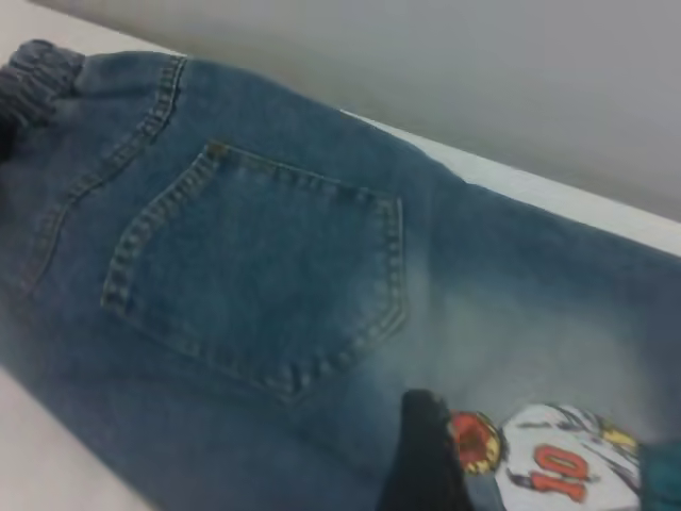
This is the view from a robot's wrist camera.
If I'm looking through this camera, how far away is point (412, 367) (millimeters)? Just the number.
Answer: 296
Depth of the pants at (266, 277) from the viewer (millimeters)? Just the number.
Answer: 320
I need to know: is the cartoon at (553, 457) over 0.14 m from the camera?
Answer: Yes
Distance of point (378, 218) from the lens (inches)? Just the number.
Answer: 13
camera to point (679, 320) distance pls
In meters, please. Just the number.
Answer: 0.30
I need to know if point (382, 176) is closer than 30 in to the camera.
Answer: Yes
